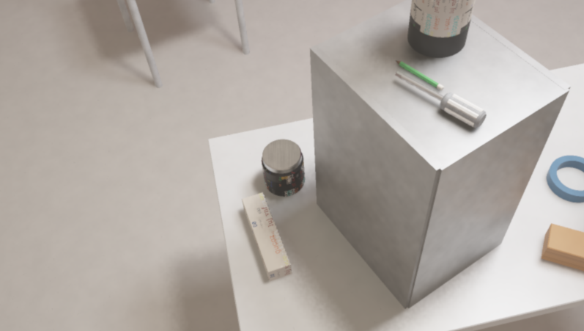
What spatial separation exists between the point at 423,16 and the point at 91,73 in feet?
6.241

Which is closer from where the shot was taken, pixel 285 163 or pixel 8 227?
pixel 285 163

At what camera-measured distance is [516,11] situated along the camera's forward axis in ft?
8.304

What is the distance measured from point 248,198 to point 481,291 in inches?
19.17

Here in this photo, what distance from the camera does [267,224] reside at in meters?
1.198

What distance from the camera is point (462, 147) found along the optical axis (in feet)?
2.592

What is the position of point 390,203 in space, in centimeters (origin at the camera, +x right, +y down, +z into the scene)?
(15.4, 6.0, 94.5)

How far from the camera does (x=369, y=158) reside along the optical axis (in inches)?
36.52

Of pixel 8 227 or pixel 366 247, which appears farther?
pixel 8 227

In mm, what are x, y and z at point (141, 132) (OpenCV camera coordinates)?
(-560, -123, 2247)

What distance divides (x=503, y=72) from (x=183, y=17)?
78.58 inches

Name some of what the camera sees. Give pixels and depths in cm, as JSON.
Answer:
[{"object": "box", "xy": [267, 237], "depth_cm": 118.1}, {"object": "pencil", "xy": [420, 75], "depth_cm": 86.4}, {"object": "screwdriver", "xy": [452, 103], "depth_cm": 80.5}]

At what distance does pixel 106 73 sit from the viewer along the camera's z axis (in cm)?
244.9

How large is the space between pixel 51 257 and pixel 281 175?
1085mm

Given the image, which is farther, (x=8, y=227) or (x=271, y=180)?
(x=8, y=227)

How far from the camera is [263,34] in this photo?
2.534m

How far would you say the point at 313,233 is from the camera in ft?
4.024

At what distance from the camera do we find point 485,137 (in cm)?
79.8
